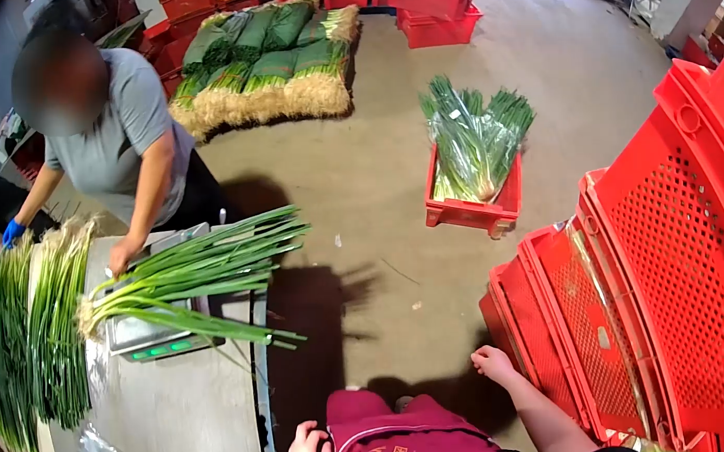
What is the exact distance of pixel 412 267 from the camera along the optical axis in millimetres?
1514

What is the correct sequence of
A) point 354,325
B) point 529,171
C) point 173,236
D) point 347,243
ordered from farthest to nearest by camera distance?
1. point 529,171
2. point 347,243
3. point 354,325
4. point 173,236

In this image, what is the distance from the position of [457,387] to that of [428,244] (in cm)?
71.4

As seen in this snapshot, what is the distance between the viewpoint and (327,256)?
159.1 cm

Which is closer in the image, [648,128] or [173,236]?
[648,128]

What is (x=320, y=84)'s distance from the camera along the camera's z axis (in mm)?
1677

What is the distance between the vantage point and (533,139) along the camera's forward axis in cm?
200.8

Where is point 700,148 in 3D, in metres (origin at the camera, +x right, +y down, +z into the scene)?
(0.405, -0.105, 0.214)

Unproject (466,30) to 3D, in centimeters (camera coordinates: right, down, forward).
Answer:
(77.9, -165.1, 219.4)

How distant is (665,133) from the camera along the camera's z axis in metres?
0.27

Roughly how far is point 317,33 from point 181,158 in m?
1.61

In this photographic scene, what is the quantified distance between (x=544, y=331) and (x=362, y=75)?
6.773 feet

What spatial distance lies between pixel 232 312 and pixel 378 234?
102.1cm

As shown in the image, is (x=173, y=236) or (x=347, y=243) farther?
(x=347, y=243)

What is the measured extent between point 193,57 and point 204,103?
1.584 ft

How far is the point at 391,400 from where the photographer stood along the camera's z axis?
1.25 m

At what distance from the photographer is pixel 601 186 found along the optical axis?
0.45 metres

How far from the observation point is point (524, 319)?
892 millimetres

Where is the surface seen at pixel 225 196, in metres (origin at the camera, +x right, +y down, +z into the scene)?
(-0.507, -0.108, 1.099)

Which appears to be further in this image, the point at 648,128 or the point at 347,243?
the point at 347,243

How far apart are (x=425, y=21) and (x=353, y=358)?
2.32 m

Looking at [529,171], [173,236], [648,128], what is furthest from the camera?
[529,171]

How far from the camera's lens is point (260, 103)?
68.15 inches
